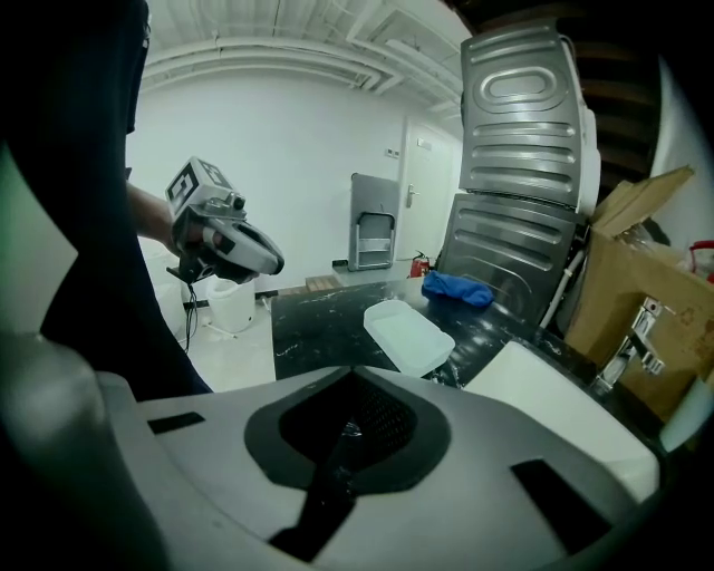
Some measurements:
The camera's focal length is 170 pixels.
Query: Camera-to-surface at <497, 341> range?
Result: 232mm
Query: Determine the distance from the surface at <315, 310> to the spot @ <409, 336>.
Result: 160mm
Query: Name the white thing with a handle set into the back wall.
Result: A door.
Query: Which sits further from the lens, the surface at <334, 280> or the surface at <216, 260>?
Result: The surface at <334, 280>
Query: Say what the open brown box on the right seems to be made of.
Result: Cardboard.
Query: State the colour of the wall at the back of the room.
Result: The back wall is white.
